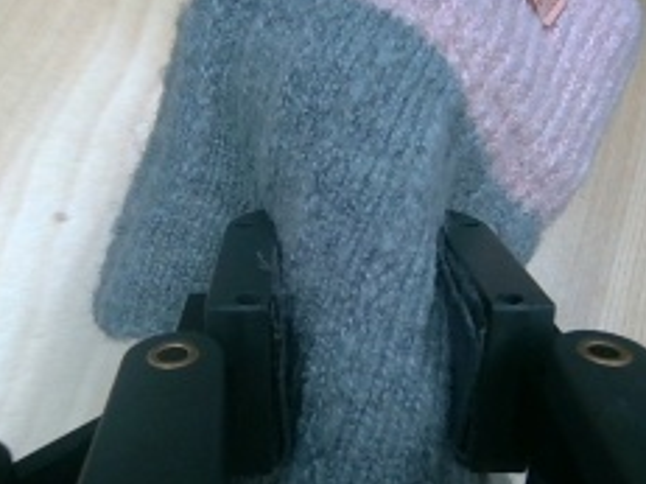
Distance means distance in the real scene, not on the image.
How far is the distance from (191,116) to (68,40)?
0.144 meters

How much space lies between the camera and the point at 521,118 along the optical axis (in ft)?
0.378

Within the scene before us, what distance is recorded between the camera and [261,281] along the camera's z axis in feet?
0.281

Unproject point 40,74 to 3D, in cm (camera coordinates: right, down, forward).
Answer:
(-10.4, -6.2, 22.4)

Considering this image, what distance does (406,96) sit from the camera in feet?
0.333

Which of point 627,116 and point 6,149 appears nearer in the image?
point 6,149

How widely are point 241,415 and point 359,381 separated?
17mm

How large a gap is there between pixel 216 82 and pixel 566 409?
8.2 centimetres

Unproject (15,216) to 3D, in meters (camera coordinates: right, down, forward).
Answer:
(-0.104, -0.008, 0.203)

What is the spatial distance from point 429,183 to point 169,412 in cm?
5.5

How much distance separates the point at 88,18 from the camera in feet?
0.768

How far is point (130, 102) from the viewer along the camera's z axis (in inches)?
8.75

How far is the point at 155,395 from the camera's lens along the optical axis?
6.7cm

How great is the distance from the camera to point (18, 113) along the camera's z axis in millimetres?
217

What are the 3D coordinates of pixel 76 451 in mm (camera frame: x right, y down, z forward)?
(-29, 25, 70)

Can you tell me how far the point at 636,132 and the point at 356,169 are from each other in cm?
18.2

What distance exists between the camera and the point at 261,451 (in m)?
0.082

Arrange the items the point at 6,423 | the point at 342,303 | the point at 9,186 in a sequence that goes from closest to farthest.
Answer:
1. the point at 342,303
2. the point at 6,423
3. the point at 9,186

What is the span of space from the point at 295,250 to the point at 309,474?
0.110 feet

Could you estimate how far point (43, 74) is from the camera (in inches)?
8.81

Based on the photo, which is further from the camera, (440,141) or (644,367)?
(440,141)

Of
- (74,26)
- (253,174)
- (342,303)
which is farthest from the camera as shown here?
(74,26)

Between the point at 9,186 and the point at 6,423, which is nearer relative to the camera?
the point at 6,423
